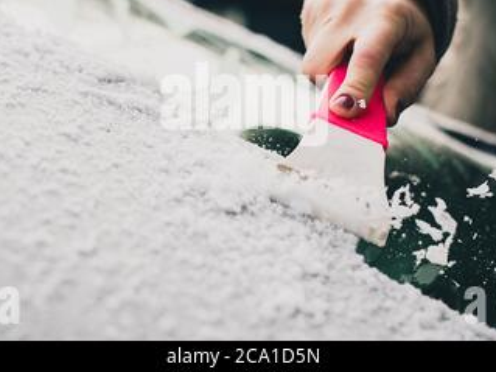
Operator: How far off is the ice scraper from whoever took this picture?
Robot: 80 cm
